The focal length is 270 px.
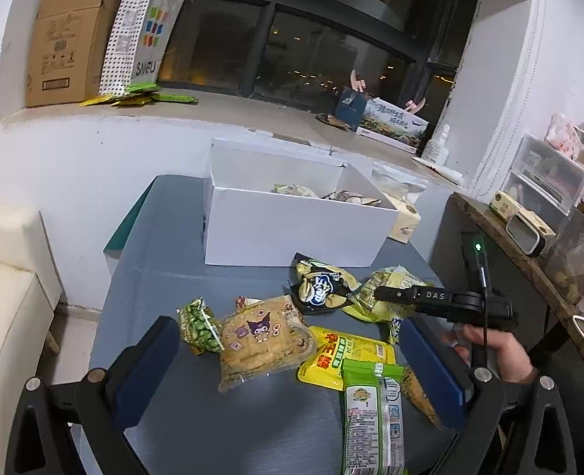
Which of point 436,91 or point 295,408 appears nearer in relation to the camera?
point 295,408

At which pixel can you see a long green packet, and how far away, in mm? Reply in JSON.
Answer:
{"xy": [372, 417], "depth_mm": 208}

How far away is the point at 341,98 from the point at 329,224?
2.786 ft

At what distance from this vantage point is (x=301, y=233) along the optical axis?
1.181 ft

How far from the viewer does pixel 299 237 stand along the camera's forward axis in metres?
0.363

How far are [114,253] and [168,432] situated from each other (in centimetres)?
59.9

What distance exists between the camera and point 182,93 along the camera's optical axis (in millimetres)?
758

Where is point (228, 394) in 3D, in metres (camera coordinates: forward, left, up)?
(0.217, 0.061, -0.150)

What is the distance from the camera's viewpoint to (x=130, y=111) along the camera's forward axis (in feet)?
1.503

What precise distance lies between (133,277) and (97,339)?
9.8cm

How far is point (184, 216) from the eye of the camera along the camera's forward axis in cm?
42.1

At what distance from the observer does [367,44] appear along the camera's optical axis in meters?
0.887

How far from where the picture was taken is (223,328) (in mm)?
261

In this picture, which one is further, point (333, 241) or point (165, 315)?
point (333, 241)

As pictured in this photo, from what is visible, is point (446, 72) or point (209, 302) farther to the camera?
point (446, 72)

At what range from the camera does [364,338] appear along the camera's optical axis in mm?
306

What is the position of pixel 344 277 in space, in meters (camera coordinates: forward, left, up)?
(0.342, -0.069, -0.053)

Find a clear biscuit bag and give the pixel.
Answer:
[262, 339]

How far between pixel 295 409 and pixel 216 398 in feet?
0.254
